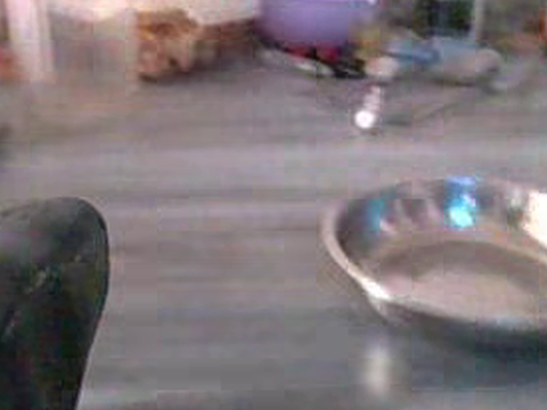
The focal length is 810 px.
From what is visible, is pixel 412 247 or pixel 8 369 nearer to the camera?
pixel 8 369

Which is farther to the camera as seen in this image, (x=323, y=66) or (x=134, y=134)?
(x=323, y=66)

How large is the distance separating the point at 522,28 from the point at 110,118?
1.641ft

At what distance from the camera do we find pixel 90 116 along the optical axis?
0.563m

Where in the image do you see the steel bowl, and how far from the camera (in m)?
(464, 253), 0.368 m

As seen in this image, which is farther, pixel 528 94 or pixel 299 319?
pixel 528 94

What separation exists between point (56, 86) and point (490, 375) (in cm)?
36.2

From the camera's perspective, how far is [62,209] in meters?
0.094

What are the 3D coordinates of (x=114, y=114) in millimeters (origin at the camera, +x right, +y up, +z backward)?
(-112, 64, -573)

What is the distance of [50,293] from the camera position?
3.14 inches

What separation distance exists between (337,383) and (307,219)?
0.134 metres

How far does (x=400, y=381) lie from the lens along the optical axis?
30.5 cm

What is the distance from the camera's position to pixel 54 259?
0.270ft

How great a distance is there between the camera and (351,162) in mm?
502

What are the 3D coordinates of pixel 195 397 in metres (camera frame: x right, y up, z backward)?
(-0.028, -0.070, -0.294)

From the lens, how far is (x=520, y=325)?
0.980 feet

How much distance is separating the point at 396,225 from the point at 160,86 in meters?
0.320

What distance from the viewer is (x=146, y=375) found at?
0.303 m
